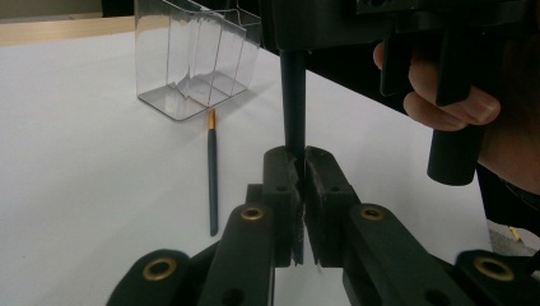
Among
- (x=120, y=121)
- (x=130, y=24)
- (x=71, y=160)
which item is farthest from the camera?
(x=130, y=24)

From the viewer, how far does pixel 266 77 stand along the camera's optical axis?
0.40 m

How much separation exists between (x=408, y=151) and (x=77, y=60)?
0.40 meters

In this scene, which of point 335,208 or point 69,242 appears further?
point 69,242

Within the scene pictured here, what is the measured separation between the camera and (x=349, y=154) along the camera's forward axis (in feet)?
0.99

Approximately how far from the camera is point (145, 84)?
25.7cm

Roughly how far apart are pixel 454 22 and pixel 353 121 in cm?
28.0

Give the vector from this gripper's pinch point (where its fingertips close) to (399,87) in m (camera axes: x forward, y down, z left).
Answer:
(0.031, -0.042, -0.058)

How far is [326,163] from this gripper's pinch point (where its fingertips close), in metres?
0.03

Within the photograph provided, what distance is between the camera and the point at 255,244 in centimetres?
5.8

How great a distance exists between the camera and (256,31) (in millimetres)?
290

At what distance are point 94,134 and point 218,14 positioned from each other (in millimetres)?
139

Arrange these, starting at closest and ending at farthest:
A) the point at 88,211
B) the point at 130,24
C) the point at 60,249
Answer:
the point at 60,249 < the point at 88,211 < the point at 130,24

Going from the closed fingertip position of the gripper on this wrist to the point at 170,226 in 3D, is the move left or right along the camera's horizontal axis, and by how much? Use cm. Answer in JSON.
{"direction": "left", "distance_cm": 7.4}

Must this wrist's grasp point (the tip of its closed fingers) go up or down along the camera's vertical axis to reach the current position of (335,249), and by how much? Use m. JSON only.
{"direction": "down", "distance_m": 0.020}

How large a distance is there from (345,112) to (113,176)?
292 mm

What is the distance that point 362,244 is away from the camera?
6.1 cm

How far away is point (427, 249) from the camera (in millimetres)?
229

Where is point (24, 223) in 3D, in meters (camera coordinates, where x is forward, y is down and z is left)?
(0.154, 0.039, 0.138)

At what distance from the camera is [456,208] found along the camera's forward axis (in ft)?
0.93

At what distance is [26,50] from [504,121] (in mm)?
410

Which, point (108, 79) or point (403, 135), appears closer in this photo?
point (108, 79)

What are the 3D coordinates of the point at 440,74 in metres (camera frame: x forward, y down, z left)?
(0.108, -0.031, -0.067)

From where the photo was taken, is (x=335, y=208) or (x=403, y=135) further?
(x=403, y=135)

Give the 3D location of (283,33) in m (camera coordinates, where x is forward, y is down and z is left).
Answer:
(0.076, -0.033, -0.004)

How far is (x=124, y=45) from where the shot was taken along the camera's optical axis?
0.35m
